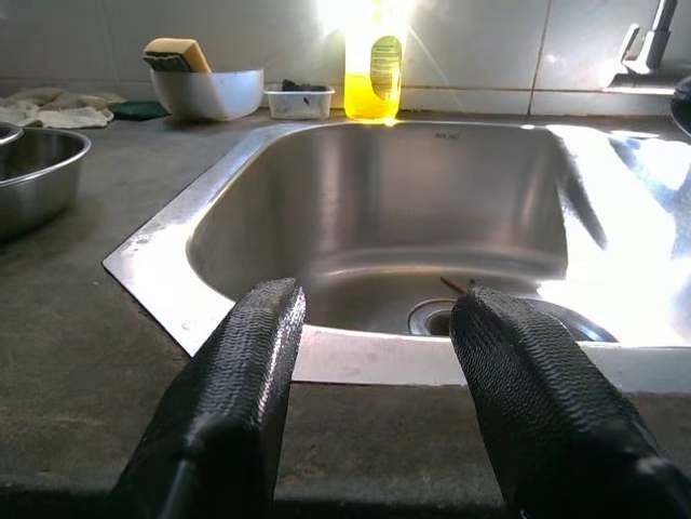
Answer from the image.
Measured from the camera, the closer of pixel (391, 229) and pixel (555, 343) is pixel (555, 343).
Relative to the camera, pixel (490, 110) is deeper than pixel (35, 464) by 0.492 metres.
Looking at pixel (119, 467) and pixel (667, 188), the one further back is pixel (667, 188).
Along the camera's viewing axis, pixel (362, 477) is 0.104 metres out.
